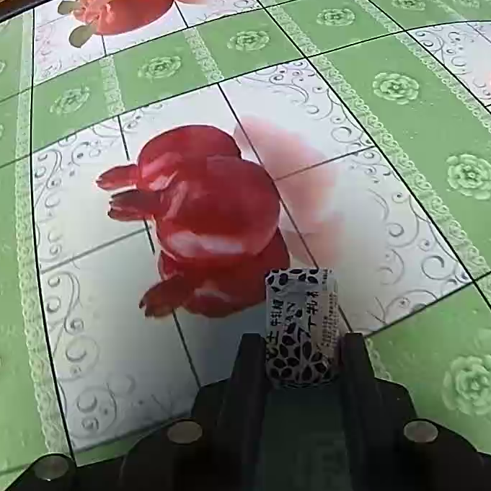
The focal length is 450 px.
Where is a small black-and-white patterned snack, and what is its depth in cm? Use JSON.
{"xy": [301, 319], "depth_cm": 11.9}
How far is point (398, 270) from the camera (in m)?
0.145
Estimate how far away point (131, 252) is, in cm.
14.8
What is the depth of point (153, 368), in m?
0.125
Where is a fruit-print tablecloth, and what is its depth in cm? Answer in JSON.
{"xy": [466, 177], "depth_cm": 16.8}
